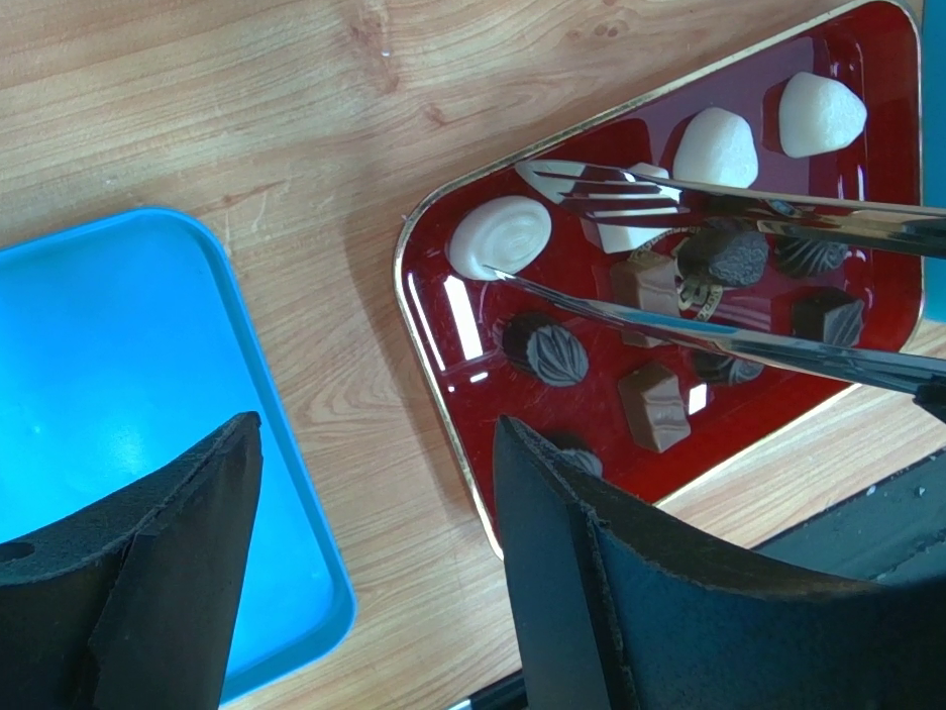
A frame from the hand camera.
How long is the white swirl chocolate at pixel (498, 236) physically?
1.6 inches

Determine the physical width of the white swirl chocolate at pixel (498, 236).
1.1 inches

Okay, the red tray at pixel (877, 60) versus the white swirl chocolate at pixel (498, 236): which one's closer to the camera?
The white swirl chocolate

